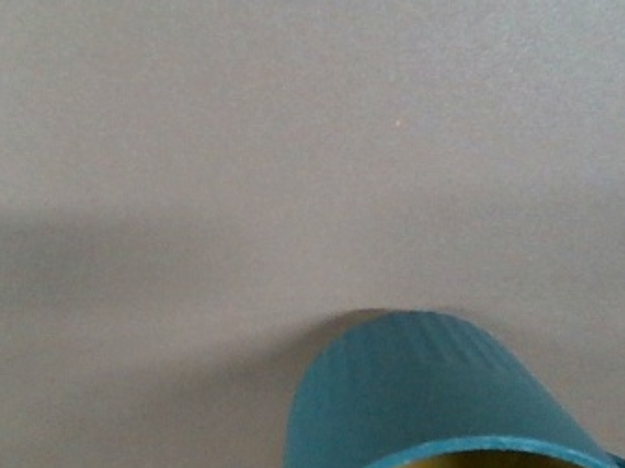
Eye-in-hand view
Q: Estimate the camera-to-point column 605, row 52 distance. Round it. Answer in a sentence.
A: Point column 605, row 52 sits 9 inches from the camera.
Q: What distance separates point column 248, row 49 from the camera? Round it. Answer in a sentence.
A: The estimated depth of point column 248, row 49 from the camera is 8 inches.
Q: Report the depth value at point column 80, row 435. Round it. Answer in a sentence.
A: From the lens, point column 80, row 435 is about 10 inches away.
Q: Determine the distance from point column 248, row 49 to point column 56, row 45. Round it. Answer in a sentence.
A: The Euclidean distance from point column 248, row 49 to point column 56, row 45 measures 2 inches.
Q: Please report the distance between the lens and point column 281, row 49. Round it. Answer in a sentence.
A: From the viewpoint of this photo, point column 281, row 49 is 8 inches away.
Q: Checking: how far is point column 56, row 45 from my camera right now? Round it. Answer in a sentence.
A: In this image, the depth of point column 56, row 45 is roughly 8 inches.
